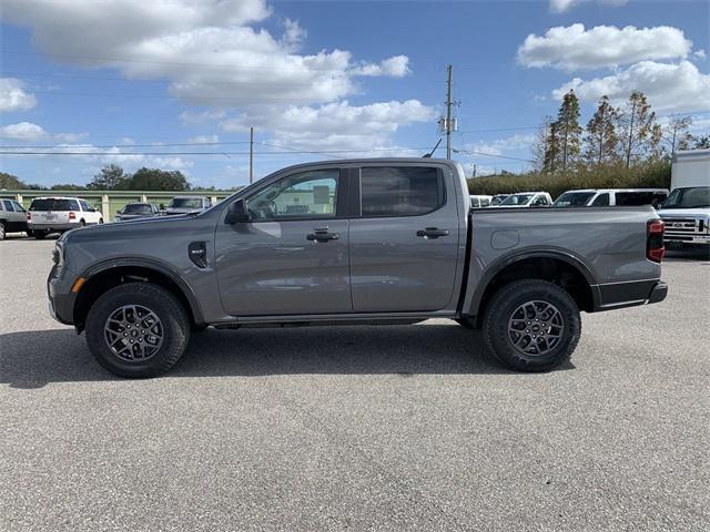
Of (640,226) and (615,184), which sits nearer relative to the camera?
(640,226)

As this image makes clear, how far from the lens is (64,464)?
10.4 ft

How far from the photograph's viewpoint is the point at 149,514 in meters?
2.68

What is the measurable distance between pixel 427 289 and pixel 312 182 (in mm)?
1420

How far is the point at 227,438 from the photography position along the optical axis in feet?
11.5

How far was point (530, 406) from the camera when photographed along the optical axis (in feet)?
13.2

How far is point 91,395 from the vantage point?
14.1 feet

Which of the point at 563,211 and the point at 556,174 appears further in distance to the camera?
the point at 556,174

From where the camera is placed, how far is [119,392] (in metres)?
4.36

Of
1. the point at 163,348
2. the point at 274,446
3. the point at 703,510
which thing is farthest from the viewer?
the point at 163,348

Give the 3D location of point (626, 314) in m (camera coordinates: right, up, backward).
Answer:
(3.73, -0.66, -7.32)

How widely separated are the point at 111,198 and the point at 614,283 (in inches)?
1786

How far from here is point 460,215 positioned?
475 cm

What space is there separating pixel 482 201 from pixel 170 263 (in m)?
23.5

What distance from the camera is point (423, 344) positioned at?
577 centimetres

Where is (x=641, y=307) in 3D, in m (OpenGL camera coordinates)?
(4.15, -0.60, -7.70)

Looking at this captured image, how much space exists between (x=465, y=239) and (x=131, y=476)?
10.3 ft

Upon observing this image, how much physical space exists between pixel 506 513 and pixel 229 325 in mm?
2921

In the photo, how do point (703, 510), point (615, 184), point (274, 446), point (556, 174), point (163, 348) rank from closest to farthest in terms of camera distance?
point (703, 510) → point (274, 446) → point (163, 348) → point (615, 184) → point (556, 174)

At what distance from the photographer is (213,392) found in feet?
14.3

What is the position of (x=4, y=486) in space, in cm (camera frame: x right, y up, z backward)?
(-193, -122, -294)

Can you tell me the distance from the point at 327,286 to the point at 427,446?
176 cm

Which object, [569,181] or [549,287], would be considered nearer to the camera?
[549,287]
